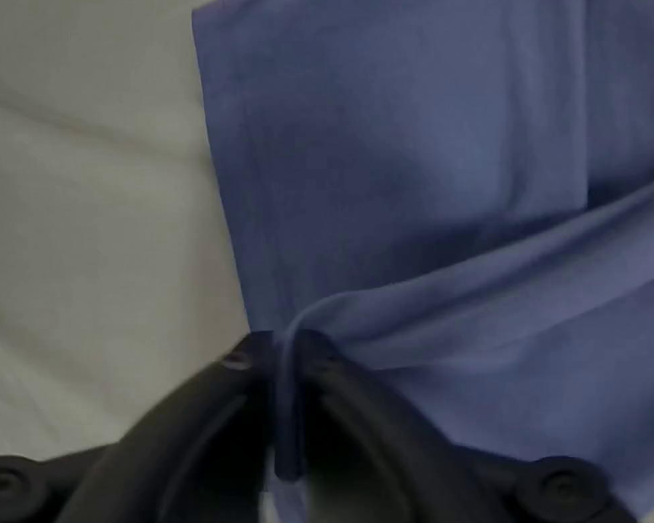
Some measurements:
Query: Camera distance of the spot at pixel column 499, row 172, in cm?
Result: 15.2 cm from the camera.
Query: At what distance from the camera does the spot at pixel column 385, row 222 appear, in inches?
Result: 6.2 in from the camera.
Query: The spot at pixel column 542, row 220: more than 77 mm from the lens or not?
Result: Yes.
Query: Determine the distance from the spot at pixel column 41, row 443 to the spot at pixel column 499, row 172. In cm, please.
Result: Around 26.8 cm.
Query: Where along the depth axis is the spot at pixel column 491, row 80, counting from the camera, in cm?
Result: 15.6 cm.
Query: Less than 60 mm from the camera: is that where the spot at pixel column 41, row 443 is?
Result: No.
